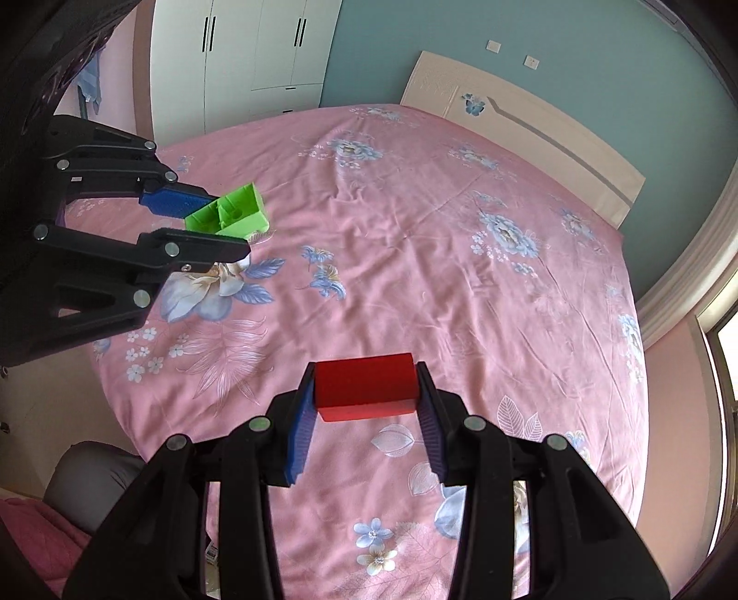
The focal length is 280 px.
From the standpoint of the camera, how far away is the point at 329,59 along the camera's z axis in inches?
73.45

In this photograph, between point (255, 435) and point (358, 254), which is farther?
point (358, 254)

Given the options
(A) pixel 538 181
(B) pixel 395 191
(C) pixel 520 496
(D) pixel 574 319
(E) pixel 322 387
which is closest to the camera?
(E) pixel 322 387

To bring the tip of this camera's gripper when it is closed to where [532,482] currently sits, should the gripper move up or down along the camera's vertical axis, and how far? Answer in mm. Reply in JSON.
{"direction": "down", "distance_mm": 17}

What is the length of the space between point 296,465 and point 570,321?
2.501 ft

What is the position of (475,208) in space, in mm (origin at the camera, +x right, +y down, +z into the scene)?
(353, -301, 833)

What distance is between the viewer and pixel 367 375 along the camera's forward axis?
109 mm

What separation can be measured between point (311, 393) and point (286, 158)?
0.860 meters

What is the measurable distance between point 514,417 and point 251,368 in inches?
16.70

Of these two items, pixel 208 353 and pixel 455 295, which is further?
pixel 455 295

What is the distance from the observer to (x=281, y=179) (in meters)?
0.688

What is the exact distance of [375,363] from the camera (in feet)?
0.366

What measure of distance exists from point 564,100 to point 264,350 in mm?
2112

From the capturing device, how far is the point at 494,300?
1.849 ft

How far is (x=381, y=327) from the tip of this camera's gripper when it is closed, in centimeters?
33.7

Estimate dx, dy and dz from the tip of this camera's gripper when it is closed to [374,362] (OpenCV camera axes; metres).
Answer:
(0.002, -0.012, -0.017)

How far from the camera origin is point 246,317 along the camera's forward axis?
16.24 inches

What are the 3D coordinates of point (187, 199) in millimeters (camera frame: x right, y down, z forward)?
(-92, -53, 117)

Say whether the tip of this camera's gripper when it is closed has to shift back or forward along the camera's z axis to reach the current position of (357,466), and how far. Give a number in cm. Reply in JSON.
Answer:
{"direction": "forward", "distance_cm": 18.6}

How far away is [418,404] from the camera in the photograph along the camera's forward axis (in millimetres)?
107

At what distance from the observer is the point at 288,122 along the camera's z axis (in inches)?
39.87

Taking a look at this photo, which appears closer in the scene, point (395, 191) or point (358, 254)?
point (358, 254)

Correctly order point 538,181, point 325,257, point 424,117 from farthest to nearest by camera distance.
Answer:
point 424,117
point 538,181
point 325,257

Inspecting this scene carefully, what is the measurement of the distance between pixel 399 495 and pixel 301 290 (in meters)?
0.354

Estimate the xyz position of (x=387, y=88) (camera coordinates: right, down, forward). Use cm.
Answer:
(17.6, -172.2, 180.5)

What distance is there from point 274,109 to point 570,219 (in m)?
2.307

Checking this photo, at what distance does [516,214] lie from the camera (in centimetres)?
90.6
